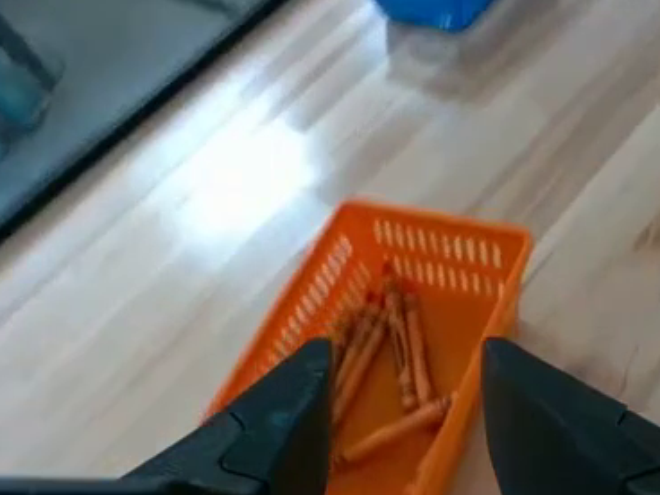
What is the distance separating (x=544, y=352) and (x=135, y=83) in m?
2.643

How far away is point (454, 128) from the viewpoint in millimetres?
414

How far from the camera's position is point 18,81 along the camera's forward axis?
2648mm

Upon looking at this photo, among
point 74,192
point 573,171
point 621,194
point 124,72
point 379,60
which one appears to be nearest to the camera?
point 621,194

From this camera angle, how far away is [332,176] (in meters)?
0.433

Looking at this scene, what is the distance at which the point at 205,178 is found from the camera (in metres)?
0.493

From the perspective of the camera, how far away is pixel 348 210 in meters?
0.324

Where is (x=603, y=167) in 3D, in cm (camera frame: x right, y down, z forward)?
(16.6, -4.8, 34.3)

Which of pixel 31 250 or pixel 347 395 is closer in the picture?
pixel 347 395

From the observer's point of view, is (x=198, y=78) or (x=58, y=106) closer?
(x=198, y=78)

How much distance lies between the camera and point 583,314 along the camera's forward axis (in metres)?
0.291

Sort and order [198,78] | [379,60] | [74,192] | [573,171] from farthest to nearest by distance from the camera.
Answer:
[198,78]
[74,192]
[379,60]
[573,171]

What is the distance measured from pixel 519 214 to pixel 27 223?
44.6cm

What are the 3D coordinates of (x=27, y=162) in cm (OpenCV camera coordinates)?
(-128.8, -36.3, 255.7)

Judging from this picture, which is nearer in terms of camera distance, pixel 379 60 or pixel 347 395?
pixel 347 395

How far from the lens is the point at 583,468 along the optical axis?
0.065 metres

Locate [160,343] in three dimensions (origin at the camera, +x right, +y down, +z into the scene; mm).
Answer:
(-114, 65, 396)

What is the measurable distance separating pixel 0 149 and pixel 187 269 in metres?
2.693

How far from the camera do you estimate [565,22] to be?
1.439ft

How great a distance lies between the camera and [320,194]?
426 millimetres

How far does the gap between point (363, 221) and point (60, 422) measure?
0.796 feet

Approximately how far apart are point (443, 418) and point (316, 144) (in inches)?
10.16

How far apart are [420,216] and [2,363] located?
34.4 centimetres
